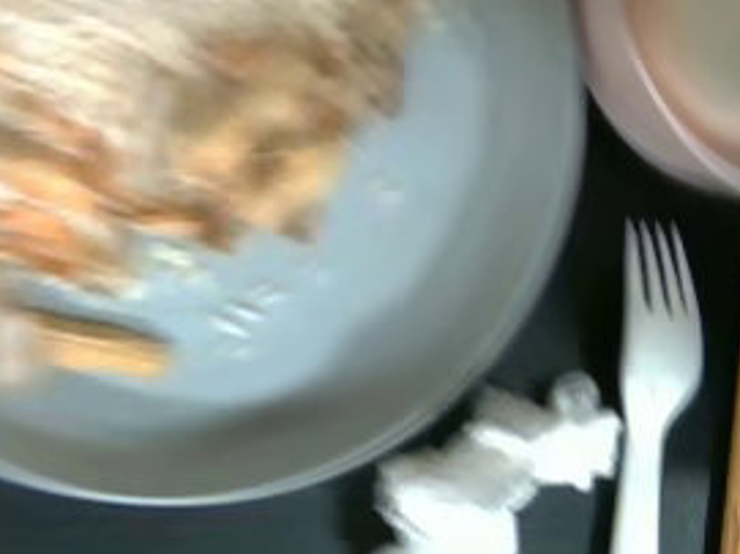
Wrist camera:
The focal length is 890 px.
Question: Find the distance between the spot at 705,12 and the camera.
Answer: 6.9 inches.

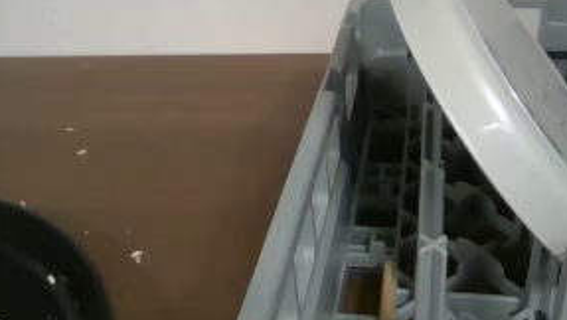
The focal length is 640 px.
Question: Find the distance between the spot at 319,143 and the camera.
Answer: 11.4 inches.

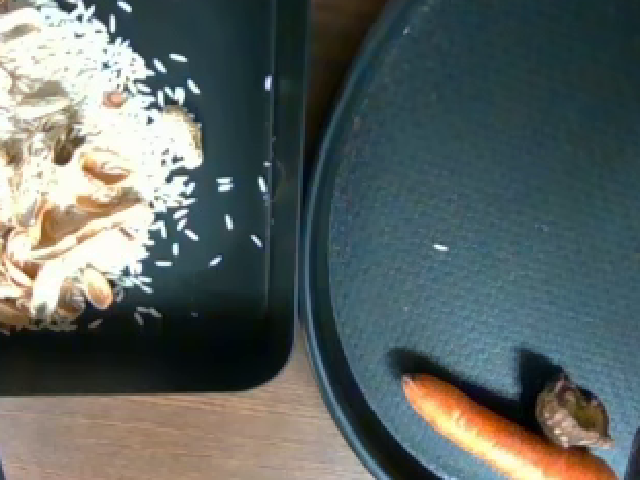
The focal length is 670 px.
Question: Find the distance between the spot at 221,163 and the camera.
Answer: 11.4 inches.

